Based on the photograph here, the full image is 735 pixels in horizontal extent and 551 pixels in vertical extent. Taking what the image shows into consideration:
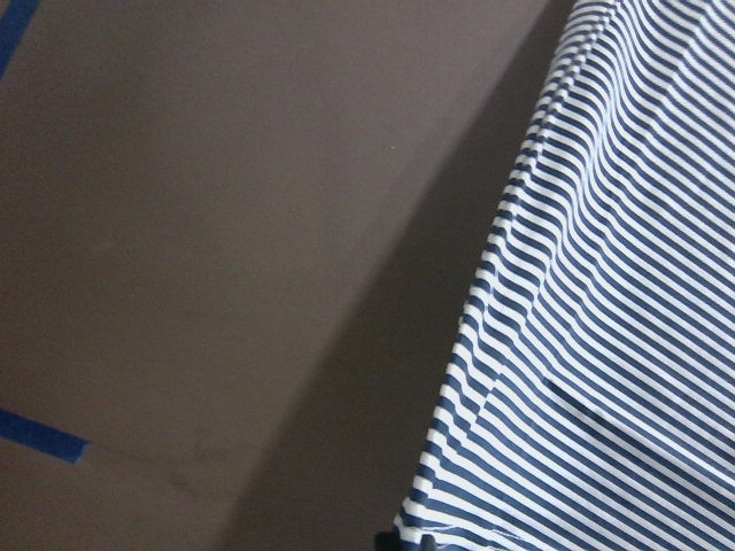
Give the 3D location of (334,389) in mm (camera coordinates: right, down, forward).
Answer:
(-14, 45, 217)

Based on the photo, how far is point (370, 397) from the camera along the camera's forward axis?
21.8cm

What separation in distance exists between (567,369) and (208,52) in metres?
0.193

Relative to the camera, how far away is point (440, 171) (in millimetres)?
226

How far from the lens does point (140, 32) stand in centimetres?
21.3

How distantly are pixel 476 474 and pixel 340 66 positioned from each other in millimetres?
170

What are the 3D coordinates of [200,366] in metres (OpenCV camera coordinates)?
(-0.066, 0.035, 0.211)

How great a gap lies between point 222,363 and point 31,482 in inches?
3.23

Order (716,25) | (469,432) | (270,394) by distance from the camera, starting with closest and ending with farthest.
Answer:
(469,432) → (270,394) → (716,25)

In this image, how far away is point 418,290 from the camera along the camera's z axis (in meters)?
0.222

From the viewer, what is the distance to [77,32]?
0.210 metres

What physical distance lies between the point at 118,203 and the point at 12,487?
4.49 inches

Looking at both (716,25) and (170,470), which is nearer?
(170,470)

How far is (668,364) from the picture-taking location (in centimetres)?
22.7

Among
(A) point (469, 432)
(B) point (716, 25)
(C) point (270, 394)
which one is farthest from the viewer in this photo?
(B) point (716, 25)

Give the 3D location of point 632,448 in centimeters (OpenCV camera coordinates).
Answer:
(10.6, 6.8, 21.5)

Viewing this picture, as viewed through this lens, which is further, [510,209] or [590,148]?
[590,148]

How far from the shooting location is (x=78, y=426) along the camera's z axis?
204 millimetres

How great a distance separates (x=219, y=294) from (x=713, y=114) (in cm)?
23.7

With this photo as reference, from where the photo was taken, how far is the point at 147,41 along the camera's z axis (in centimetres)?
21.3

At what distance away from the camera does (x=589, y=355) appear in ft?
0.719

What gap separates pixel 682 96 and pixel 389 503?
0.737 feet
